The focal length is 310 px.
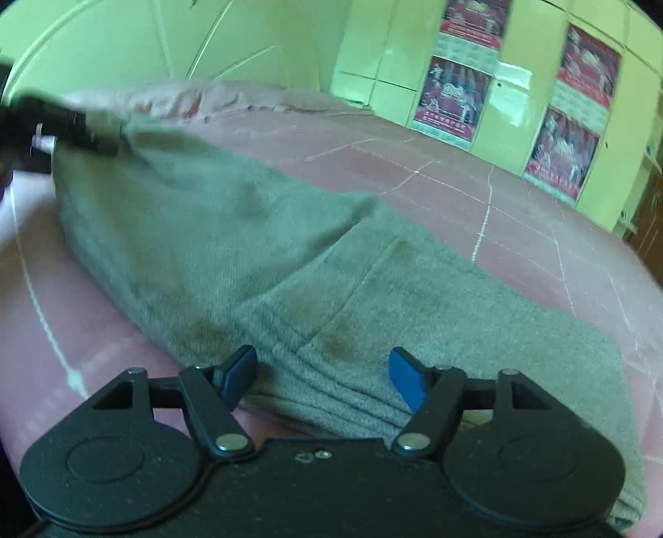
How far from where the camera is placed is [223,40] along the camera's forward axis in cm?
86.0

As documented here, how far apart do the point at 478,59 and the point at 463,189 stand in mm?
1368

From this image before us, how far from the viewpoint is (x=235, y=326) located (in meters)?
0.149

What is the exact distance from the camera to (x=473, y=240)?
37.3 cm

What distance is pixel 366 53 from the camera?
58.44 inches

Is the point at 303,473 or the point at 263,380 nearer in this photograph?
the point at 303,473

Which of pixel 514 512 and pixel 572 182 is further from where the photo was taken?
pixel 572 182

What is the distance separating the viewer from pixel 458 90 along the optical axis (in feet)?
4.510

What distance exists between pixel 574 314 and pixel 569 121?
5.309 ft

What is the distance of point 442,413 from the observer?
0.068 meters

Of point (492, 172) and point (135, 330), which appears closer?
point (135, 330)

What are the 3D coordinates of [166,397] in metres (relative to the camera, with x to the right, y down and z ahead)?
(-0.050, 0.036, 0.084)

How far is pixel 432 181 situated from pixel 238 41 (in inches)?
39.85

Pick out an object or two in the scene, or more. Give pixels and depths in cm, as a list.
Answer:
- green headboard (165, 46): 68.7 cm

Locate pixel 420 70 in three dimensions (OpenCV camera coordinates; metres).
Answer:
(0.539, -1.209, 1.411)

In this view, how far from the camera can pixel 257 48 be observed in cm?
101.6

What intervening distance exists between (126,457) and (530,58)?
196.0 cm

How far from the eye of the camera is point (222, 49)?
2.903ft
